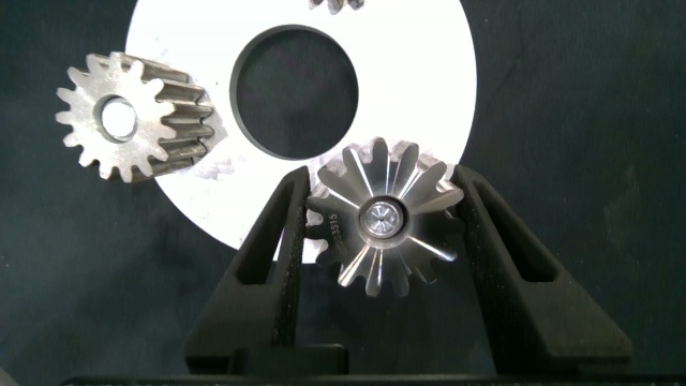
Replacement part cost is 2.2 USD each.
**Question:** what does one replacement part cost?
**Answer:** One replacement part costs 2.2 USD.

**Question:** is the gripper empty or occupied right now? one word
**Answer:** Occupied

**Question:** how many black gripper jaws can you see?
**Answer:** Two

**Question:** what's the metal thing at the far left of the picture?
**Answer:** A silver toothed gear

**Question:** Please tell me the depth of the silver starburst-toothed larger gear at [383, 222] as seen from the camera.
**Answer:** 10.9cm

